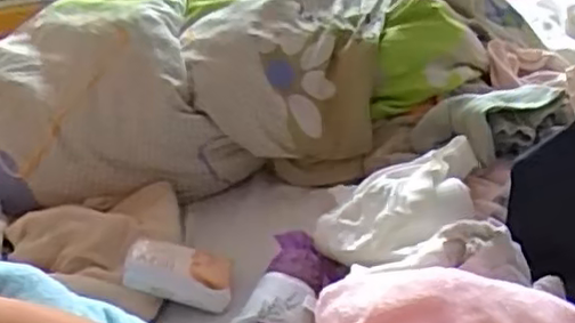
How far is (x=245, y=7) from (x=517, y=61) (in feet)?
1.21

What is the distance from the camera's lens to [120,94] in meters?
0.77

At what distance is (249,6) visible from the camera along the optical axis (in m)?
0.84

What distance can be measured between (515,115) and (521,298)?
339 millimetres

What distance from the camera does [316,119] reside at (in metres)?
0.81

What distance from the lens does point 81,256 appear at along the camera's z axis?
0.71 meters

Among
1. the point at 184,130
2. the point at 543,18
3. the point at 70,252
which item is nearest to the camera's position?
the point at 70,252

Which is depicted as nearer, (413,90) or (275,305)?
(275,305)

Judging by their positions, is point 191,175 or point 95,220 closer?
point 95,220

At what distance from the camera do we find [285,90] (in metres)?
0.82

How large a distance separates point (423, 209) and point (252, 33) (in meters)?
0.29

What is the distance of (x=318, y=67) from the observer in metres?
0.82

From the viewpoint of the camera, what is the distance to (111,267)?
69.8 cm

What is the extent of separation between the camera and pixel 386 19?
2.808 feet

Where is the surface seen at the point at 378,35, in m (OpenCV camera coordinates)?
(0.105, -0.145, 0.838)

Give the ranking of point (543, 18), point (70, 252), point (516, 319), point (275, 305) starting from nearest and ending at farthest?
1. point (516, 319)
2. point (275, 305)
3. point (70, 252)
4. point (543, 18)

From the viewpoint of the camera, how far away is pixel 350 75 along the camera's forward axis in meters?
0.83

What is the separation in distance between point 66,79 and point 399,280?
469 mm

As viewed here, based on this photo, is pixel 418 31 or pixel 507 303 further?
pixel 418 31

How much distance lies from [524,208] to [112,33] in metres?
0.48

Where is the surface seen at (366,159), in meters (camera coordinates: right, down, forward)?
(0.091, -0.003, 0.839)

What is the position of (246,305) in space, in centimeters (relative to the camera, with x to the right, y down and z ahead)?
(-3.3, 12.1, 63.5)

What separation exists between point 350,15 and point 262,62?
142mm
